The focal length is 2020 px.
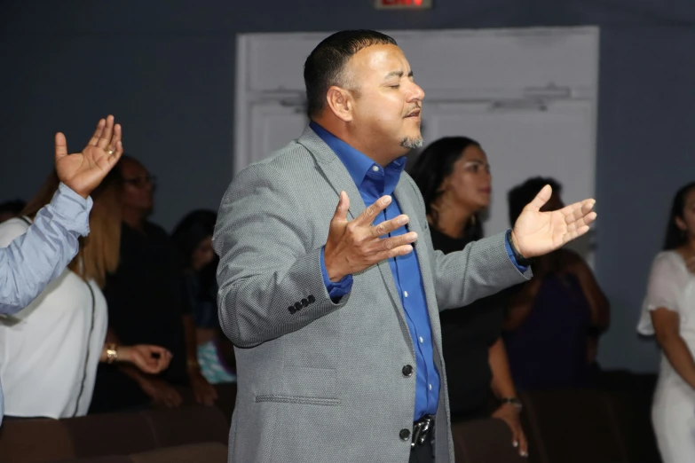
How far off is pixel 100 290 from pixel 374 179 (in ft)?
7.13

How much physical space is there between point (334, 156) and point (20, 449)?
4.99ft

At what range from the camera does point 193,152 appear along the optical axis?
13.1 metres

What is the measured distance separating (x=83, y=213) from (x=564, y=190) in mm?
7908

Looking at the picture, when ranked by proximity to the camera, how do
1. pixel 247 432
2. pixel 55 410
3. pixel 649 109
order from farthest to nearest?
pixel 649 109, pixel 55 410, pixel 247 432

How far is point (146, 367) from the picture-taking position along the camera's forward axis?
6.23 m

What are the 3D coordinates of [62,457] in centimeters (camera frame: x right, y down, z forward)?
(-75, 60, 532)

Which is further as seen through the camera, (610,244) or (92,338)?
(610,244)

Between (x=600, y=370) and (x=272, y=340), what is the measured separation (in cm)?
746

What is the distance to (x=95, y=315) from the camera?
6093 mm

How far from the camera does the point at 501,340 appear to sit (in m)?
7.27

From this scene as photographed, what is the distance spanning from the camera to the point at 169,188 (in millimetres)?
13189

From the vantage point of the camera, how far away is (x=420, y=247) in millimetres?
4273

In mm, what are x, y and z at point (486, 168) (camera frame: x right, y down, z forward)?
(491, -224, 7115)

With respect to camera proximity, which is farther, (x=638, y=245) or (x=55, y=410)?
(x=638, y=245)

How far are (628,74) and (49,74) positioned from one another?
3.99 m

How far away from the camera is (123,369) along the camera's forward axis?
7704 millimetres

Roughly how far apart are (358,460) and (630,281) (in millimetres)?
8246

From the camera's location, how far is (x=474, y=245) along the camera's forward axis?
4507 mm

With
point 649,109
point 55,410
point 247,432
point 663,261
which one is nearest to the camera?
point 247,432

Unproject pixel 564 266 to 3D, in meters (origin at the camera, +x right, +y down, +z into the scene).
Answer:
(1.04, 0.17, 9.70)

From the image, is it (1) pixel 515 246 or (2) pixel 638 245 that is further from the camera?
(2) pixel 638 245

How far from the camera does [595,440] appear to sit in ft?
29.3
